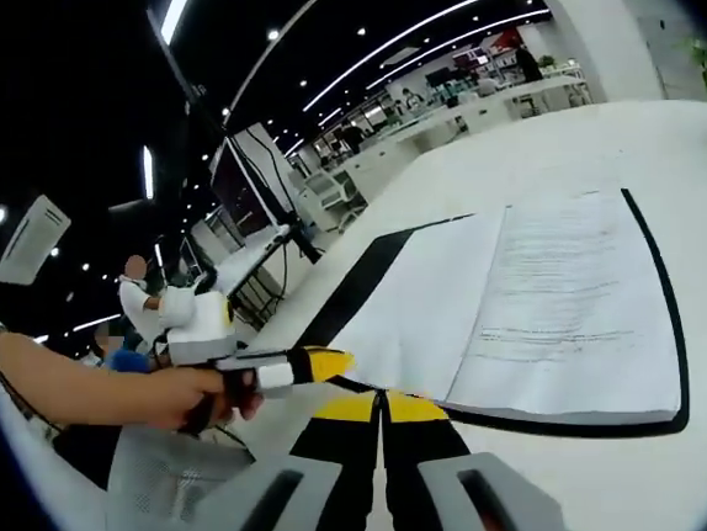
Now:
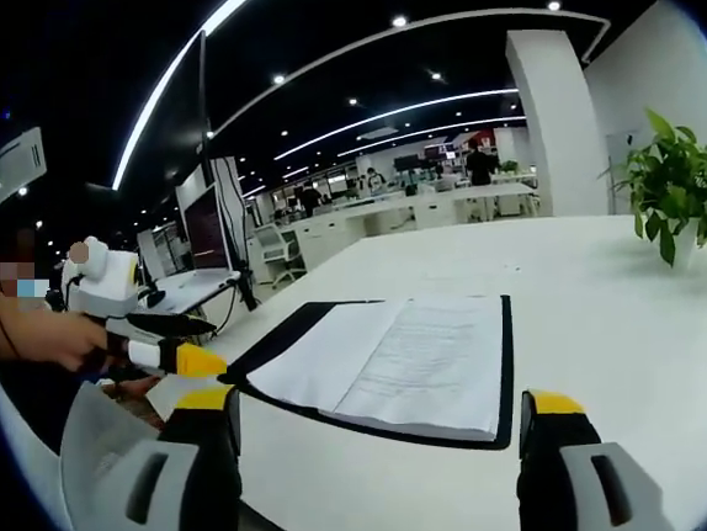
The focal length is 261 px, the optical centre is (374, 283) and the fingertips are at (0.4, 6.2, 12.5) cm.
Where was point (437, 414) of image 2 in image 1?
[608, 390]
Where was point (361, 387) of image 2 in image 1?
[481, 352]
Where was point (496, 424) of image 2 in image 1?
[680, 397]
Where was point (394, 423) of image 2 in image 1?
[546, 413]
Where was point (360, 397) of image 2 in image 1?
[483, 370]
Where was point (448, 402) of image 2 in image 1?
[619, 368]
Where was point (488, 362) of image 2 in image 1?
[648, 289]
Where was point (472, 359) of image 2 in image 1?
[625, 287]
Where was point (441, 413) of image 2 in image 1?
[613, 387]
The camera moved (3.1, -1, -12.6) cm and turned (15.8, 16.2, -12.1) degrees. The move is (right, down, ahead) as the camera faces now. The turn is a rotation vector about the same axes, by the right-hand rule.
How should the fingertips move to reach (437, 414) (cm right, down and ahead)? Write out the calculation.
Same point in image 1: (608, 390)
Lens distortion: too large to triangulate
Depth by eye ≈ 23.8 cm
Right of the camera ≈ 6.5 cm
Down from the camera ≈ 13.5 cm
Offset = (right, down, depth) − fingertips = (6.5, 13.5, 23.8) − (0.4, 6.2, 12.5) = (6.1, 7.3, 11.3) cm
Would the fingertips close on that exact spot? no
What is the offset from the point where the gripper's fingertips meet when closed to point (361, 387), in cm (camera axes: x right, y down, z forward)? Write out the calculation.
Same point in image 1: (481, 352)
Lens distortion: small
Without the rotation = (481, 352) rotated by (-15.8, -16.2, 12.1) degrees = (385, 445)
Shift in y = 445 − 387 = 58 px
Pixels from centre = 445 − 283 = 162 px
Depth = (focal length × move down − pixels from centre × move ahead) ÷ shift = (261 × (-1) − 162 × (-12.6)) ÷ 58 = (-261 − (-2041.2)) ÷ 58 = 1780.2 ÷ 58 = 30.7 cm
Right of the camera ≈ -1.7 cm
Down from the camera ≈ 13.0 cm
Offset = (right, down, depth) − fingertips = (-1.7, 13.0, 30.7) − (0.4, 6.2, 12.5) = (-2.1, 6.8, 18.2) cm
Would the fingertips close on that exact spot? no
